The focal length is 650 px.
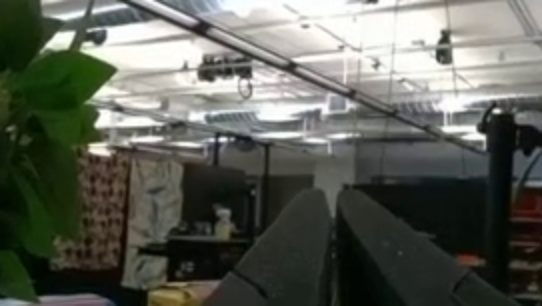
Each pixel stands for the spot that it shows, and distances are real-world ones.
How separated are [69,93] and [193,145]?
5.73 metres

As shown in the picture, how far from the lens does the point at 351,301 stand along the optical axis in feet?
0.29

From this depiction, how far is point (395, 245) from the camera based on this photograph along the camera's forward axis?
8.3 cm

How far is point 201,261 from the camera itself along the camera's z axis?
4.93 meters

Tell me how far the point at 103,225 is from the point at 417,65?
3360 millimetres

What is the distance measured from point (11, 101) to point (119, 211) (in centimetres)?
642.1

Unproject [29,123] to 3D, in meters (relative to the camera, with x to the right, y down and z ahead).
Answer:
(-0.089, -0.011, 0.238)

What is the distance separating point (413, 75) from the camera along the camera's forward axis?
563.9cm

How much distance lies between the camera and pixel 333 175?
5.68 m

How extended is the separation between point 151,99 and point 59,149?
5831 mm

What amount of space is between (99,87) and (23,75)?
0.101 feet

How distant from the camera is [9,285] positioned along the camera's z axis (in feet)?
0.85

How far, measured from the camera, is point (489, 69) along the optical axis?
18.347 feet

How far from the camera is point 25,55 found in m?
0.22

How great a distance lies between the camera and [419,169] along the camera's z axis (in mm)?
5638

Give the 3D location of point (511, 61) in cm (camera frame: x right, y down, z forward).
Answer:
(207.3, -79.7, 553.3)

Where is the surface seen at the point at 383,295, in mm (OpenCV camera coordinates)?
(13, 16, 76)
